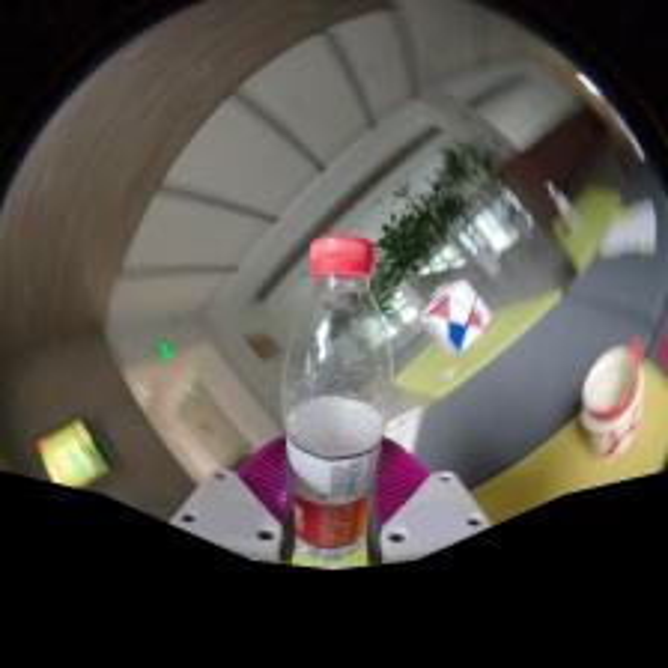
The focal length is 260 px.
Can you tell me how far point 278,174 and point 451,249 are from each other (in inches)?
175.68

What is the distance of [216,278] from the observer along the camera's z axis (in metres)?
4.351

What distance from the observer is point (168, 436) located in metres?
2.783

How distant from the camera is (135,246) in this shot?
2235 mm

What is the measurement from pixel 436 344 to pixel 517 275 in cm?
229.8

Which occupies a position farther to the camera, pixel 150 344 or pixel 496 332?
pixel 150 344

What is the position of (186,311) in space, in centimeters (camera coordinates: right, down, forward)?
(-282.7, -41.2, 440.2)

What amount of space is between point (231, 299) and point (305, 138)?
3748mm

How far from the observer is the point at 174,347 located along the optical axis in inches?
151.89

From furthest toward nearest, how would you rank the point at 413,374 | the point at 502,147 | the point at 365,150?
the point at 365,150 → the point at 502,147 → the point at 413,374

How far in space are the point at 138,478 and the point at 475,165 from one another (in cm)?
618.8

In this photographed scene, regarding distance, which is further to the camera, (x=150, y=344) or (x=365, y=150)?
(x=365, y=150)

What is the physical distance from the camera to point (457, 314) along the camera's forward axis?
35.71 inches

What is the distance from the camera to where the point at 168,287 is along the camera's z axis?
342.7 centimetres

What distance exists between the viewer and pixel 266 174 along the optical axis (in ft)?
9.813

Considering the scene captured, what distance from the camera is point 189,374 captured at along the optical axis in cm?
381.2

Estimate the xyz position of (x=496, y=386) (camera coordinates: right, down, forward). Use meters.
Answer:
(0.401, 0.131, 0.546)

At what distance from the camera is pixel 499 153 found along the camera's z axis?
279.9 cm

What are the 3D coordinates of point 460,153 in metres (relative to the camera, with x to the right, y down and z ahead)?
(1.955, -2.782, 2.938)

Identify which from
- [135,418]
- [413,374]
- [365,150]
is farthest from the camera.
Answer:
[365,150]

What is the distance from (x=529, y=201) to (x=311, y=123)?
3.605 metres

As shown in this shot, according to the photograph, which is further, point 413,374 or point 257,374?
point 257,374

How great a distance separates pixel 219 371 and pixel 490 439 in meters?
4.726
